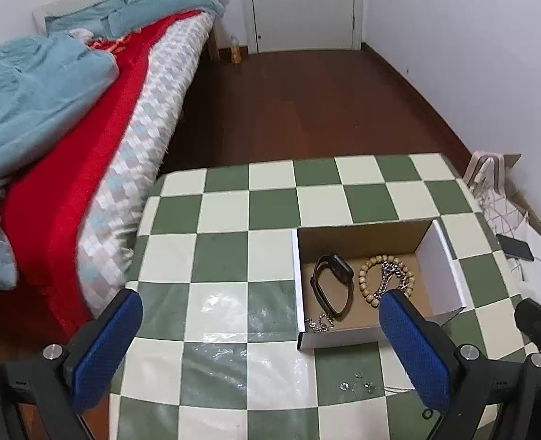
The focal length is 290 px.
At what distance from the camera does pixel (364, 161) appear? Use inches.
Approximately 19.4 in
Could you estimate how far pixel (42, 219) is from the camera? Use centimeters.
Approximately 37.3 cm
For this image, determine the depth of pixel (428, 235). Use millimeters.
Approximately 329 mm
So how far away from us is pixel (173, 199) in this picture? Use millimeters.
Approximately 459 mm
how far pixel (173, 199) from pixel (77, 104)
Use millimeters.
Approximately 411 mm
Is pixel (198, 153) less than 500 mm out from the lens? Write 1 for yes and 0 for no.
0
